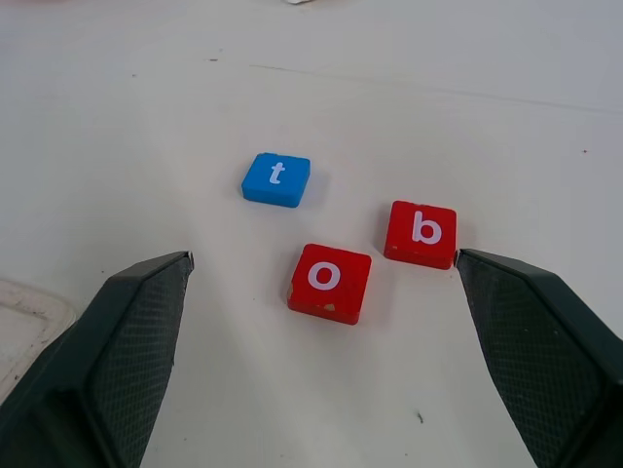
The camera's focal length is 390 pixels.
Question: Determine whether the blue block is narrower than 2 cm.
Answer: No

